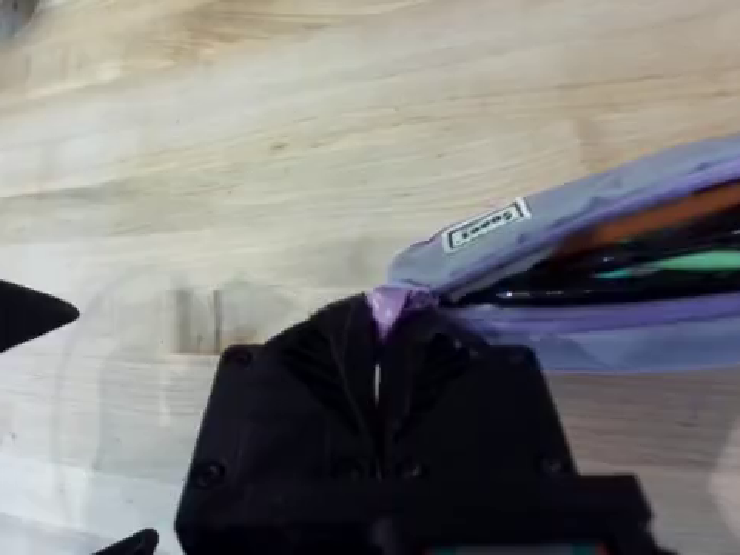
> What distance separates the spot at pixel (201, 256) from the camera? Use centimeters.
41
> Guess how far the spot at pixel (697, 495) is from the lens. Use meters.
0.26
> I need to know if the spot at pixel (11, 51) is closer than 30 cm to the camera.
No
